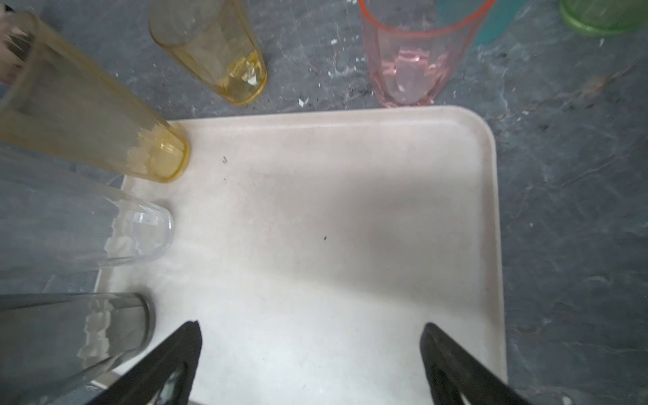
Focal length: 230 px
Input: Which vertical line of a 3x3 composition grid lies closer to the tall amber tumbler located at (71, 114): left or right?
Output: Left
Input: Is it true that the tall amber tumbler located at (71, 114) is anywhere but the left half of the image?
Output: No
